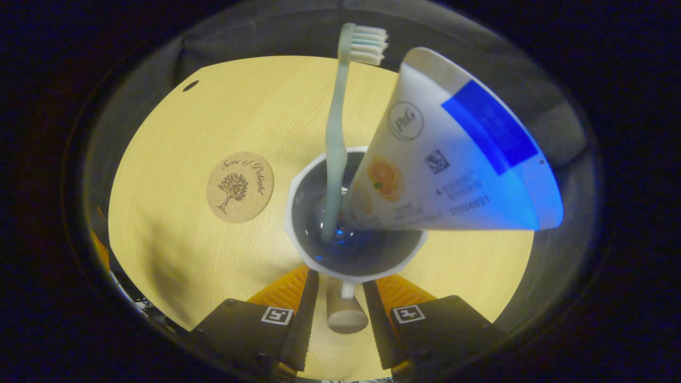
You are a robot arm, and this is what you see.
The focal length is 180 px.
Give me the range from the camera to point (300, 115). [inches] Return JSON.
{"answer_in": 8.3}
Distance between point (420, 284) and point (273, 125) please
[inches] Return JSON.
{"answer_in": 11.8}
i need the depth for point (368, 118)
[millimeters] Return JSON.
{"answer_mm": 218}
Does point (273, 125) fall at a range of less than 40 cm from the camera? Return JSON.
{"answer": true}
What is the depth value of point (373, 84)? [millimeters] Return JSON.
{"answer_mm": 246}
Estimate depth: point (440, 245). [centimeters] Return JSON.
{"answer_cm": 18.1}
